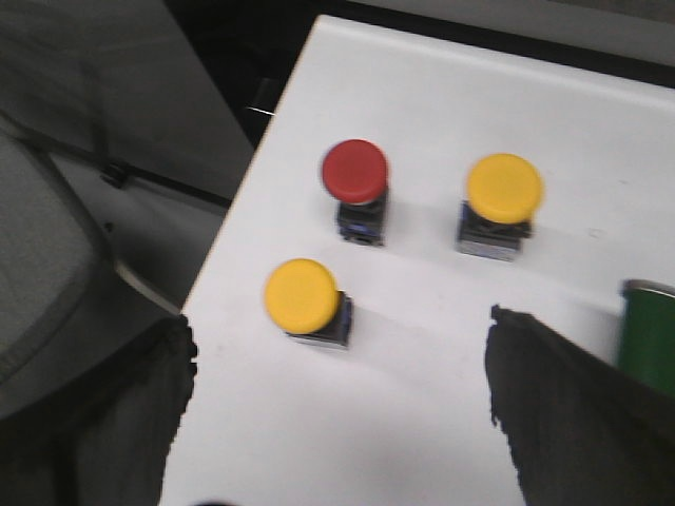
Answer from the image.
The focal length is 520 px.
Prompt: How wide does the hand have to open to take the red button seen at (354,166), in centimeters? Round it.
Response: About 4 cm.

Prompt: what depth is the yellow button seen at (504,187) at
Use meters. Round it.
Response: About 0.26 m.

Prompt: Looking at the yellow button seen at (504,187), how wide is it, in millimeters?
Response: About 36 mm.

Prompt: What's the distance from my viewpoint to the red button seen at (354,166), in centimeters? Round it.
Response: About 28 cm.

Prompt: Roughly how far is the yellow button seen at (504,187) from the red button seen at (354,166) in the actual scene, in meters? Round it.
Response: About 0.08 m.

